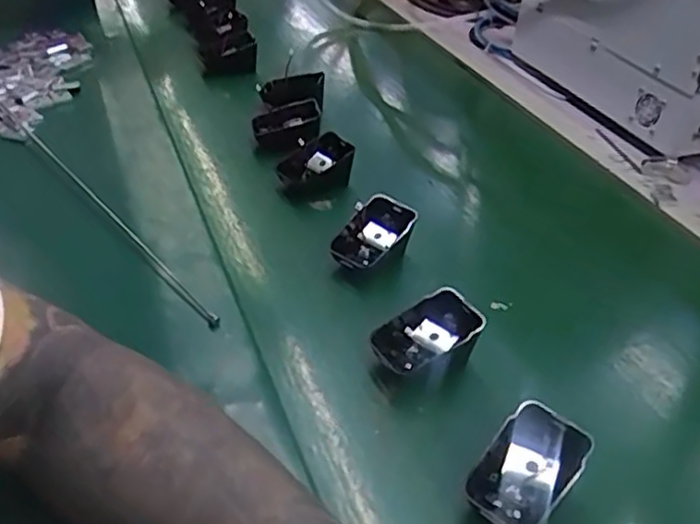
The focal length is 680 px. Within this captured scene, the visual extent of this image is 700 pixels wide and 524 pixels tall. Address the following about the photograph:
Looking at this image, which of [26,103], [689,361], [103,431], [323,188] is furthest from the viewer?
[26,103]

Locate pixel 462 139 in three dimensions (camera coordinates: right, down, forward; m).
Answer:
(0.124, -0.135, 0.751)

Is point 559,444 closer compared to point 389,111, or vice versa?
point 559,444

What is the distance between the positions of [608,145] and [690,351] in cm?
28.0

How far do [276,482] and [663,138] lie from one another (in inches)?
22.75

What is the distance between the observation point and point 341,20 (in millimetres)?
1025

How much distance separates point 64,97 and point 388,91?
39.4cm

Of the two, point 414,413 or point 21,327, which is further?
point 414,413

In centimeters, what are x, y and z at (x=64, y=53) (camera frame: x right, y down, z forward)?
(-34.1, -24.9, 80.0)

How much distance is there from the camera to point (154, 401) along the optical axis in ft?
1.050

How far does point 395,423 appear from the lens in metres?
0.418

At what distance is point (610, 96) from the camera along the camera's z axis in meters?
0.785

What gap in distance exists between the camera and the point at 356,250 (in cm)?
53.3

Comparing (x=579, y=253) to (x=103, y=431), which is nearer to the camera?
(x=103, y=431)

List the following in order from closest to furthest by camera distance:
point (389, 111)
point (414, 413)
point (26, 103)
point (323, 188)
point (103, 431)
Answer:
point (103, 431), point (414, 413), point (323, 188), point (26, 103), point (389, 111)

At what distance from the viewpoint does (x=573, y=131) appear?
785 mm

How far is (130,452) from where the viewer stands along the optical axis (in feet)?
1.000

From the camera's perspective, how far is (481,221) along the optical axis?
2.268 ft

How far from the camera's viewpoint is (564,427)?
380mm

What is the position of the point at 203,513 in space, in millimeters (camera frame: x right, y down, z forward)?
(-63, 108, 294)

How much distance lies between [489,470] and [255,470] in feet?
0.434

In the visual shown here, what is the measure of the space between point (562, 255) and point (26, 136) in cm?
52.1

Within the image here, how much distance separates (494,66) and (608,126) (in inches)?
8.37
